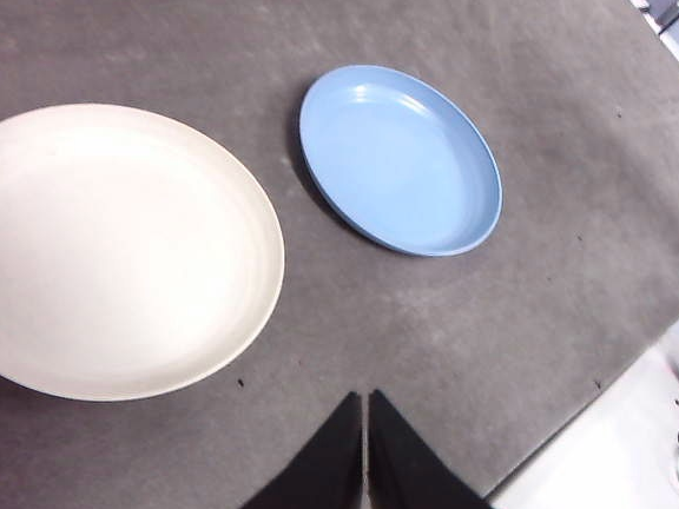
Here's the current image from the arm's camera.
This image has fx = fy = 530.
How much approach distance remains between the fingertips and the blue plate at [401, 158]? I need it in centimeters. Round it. approx. 40 centimeters
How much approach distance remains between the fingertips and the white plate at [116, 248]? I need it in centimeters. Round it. approx. 22 centimeters
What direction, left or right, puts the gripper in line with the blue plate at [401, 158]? right
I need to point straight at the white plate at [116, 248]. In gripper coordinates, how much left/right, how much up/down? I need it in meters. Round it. left 0.16 meters and down 0.03 meters
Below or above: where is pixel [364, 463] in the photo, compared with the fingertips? below
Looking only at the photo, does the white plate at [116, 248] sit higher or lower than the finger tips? higher
